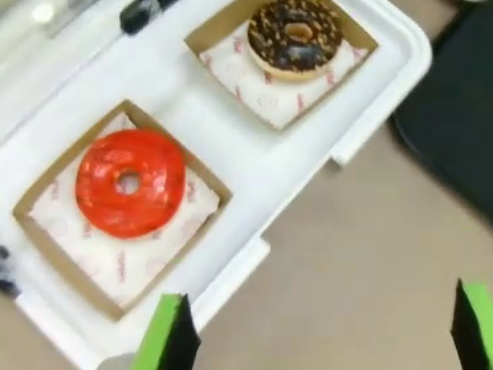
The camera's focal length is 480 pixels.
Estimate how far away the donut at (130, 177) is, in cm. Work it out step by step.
Real size ≈ 9.1 cm
Opposite edges: (130, 129), (130, 238)
Size in pixels = 238 − 129 = 109 px
Depth = focal length × real size ÷ size in pixels = 480 × 9.1 ÷ 109 = 40.1 cm
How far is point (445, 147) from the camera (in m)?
0.475
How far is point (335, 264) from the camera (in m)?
0.417
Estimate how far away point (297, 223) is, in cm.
42.4
